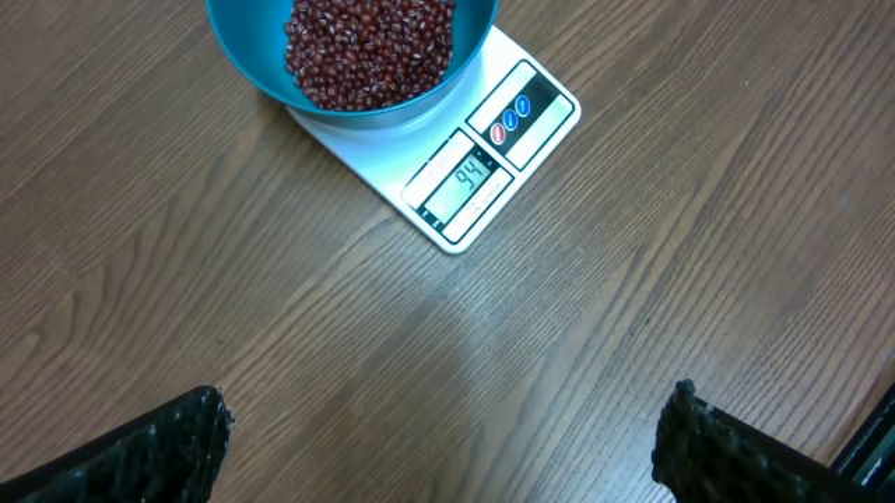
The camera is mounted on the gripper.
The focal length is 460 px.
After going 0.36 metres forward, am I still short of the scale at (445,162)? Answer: no
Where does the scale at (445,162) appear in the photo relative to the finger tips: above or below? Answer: above
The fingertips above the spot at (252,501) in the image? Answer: yes
